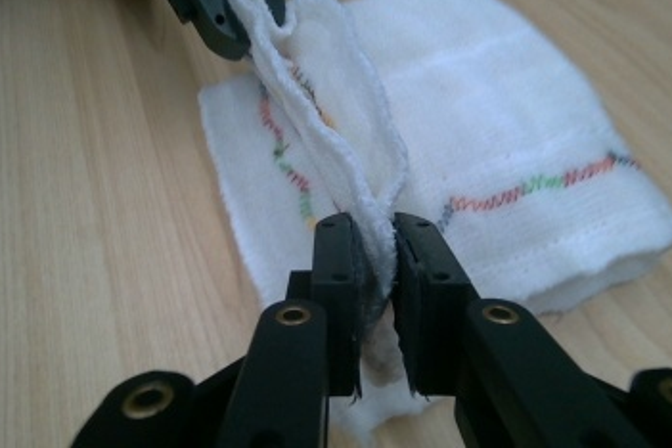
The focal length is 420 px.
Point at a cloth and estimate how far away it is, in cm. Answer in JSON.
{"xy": [429, 67], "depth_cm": 15.4}
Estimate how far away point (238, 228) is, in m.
0.15
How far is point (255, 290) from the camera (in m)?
0.14
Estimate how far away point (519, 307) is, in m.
0.07
